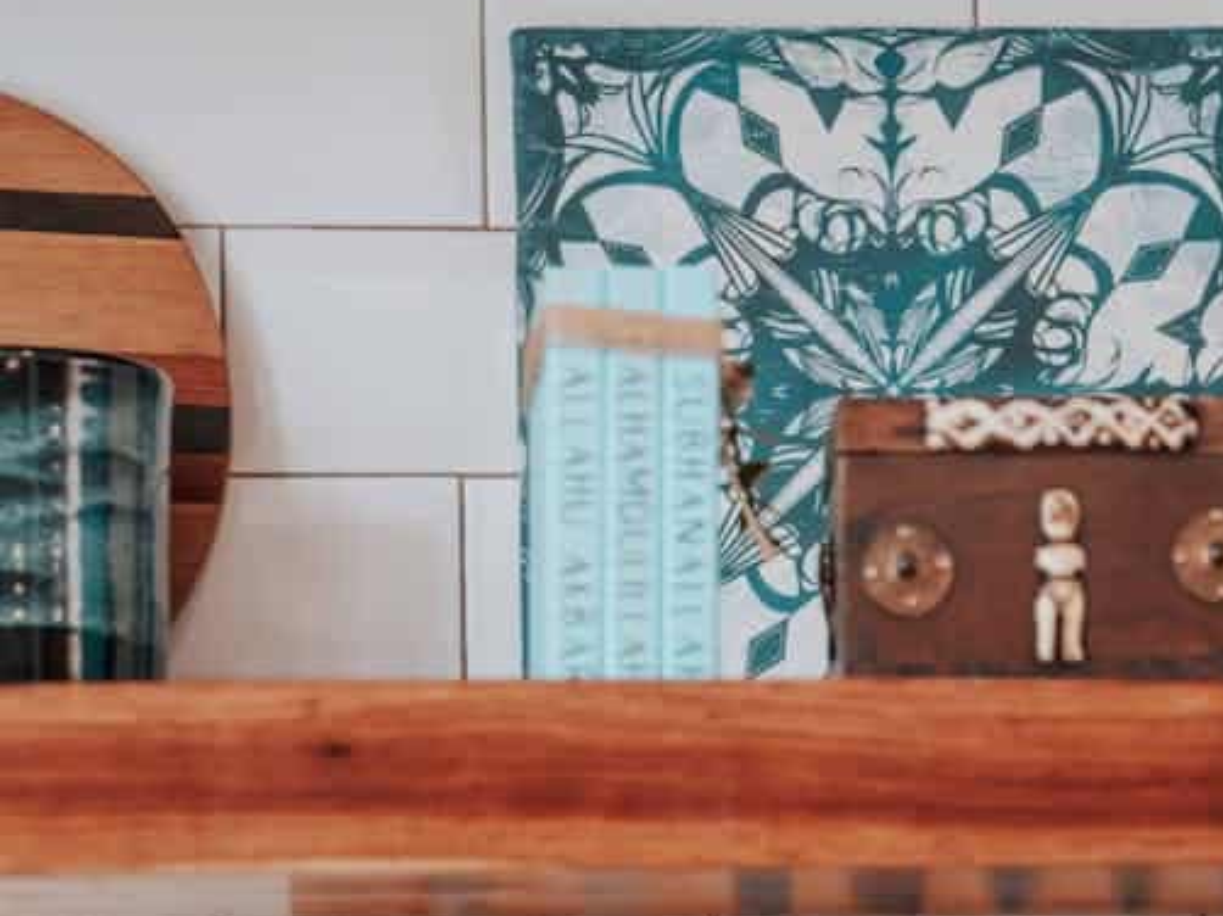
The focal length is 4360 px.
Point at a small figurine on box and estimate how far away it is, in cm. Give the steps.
Location: (1060, 583)
Edges: (1058, 488), (1065, 666)
Size in pixels = √((1065 − 1058)² + (666 − 488)²) = 178 px
Physical size ≈ 6.7 cm
Depth = focal length × physical size / size in pixels = 4360 × 6.7 / 178 = 164.1 cm
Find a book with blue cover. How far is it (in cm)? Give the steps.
Location: (563, 486)
Edges: (563, 673), (568, 271)
Size in pixels = √((568 − 563)² + (673 − 271)²) = 402 px
Physical size ≈ 15.1 cm
Depth = focal length × physical size / size in pixels = 4360 × 15.1 / 402 = 163.8 cm
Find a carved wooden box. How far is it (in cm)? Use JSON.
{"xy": [1058, 539], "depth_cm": 161.7}
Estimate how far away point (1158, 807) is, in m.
1.57
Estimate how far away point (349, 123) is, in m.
1.89
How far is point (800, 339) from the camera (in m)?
1.89
